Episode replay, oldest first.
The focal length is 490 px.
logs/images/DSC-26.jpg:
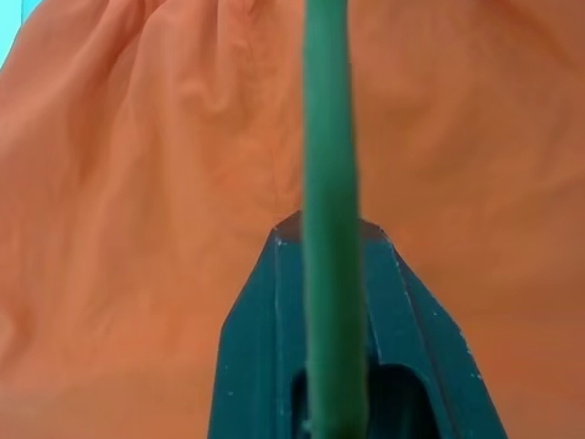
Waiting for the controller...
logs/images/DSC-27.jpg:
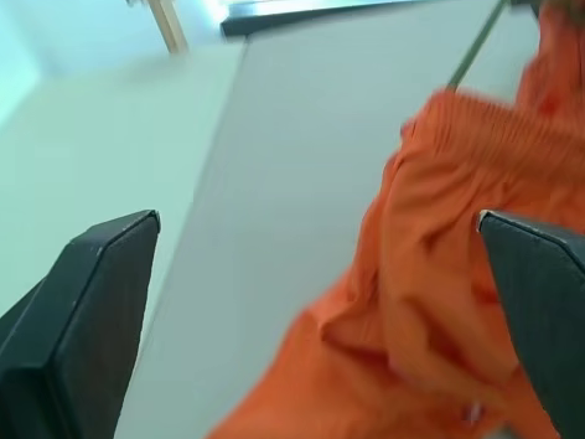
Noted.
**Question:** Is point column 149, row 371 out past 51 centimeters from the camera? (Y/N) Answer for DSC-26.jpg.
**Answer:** N.

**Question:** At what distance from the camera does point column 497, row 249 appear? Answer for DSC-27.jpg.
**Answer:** It's roughly 10.3 centimeters from the lens.

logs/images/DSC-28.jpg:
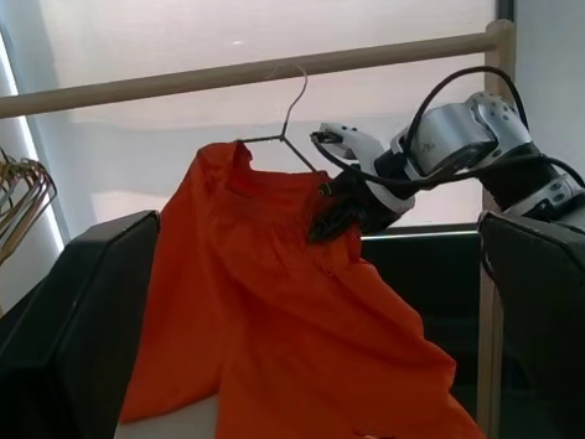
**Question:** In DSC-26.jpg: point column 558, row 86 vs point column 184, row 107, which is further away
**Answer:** Point column 184, row 107, I'd say.

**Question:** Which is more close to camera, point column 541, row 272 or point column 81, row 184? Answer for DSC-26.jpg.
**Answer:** Point column 541, row 272 sits closer.

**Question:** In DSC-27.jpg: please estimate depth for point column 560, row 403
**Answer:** Roughly 8.1 centimeters from the viewpoint.

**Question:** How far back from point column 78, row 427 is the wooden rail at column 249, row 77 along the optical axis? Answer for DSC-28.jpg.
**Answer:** About 52.4 centimeters.

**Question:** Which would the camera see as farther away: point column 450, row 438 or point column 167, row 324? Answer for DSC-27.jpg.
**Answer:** Point column 167, row 324 is the farther one.

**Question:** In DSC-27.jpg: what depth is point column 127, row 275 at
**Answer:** 8.4 centimeters.

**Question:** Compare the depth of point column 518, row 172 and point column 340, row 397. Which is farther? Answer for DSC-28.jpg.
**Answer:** Probably point column 340, row 397.

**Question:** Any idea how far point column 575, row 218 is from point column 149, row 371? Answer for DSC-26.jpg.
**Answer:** ~19.5 centimeters

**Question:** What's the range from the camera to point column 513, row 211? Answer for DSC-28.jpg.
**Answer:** 41.0 centimeters from the camera.

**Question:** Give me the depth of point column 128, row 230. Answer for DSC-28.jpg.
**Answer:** Roughly 8.7 centimeters from the viewpoint.

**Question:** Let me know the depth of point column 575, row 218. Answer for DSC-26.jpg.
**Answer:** About 18.5 centimeters.

